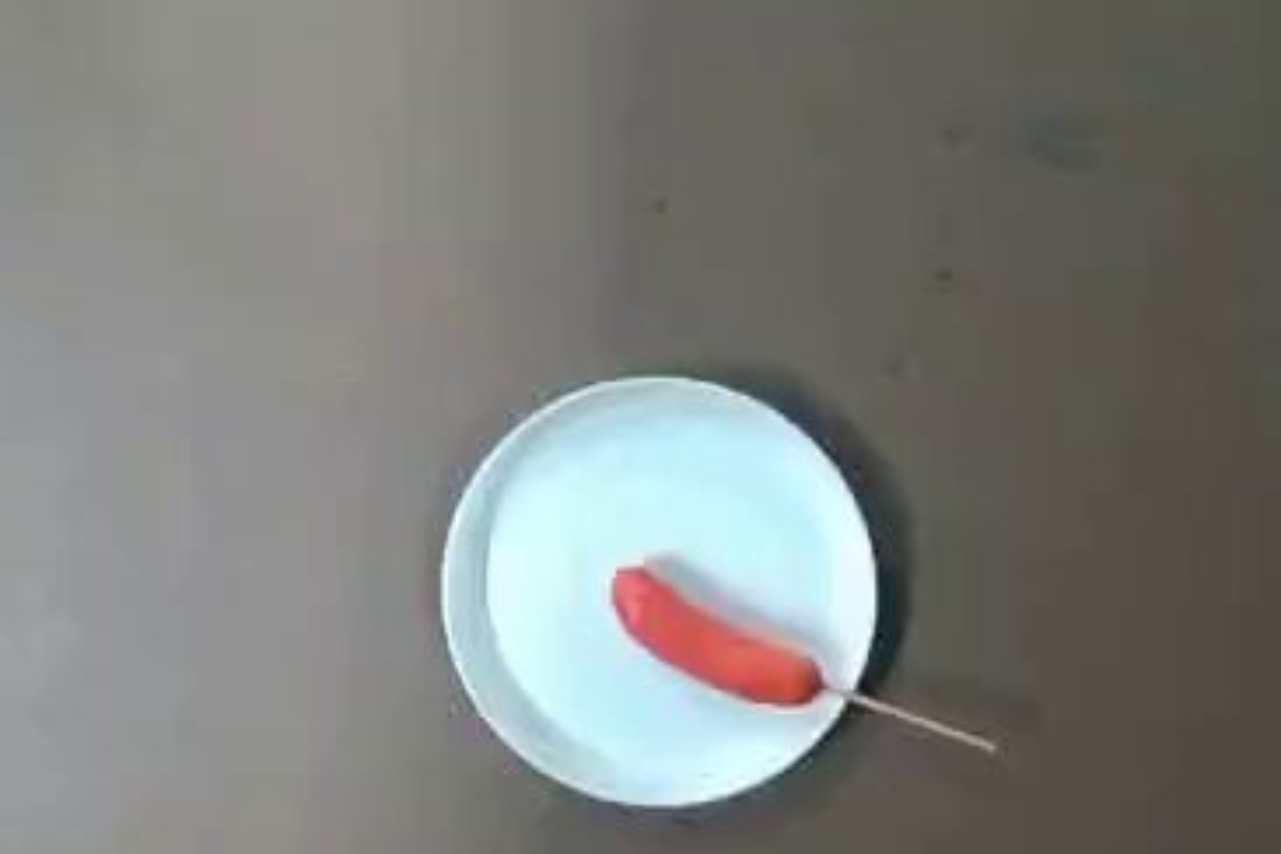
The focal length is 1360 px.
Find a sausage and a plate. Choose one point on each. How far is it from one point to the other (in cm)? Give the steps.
Sausage: pixel (691, 638), depth ≈ 56.9 cm
Plate: pixel (691, 481), depth ≈ 57.7 cm
Offset across the image ≈ 6.7 cm
Depth offset = 57.7 - 56.9 = 0.8 cm
Straight-line distance = √(offset across the image² + depth offset²) = √(6.7² + 0.8²) = 6.7 cm
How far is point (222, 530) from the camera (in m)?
0.607
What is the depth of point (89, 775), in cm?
63.3
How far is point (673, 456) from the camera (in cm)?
57.5
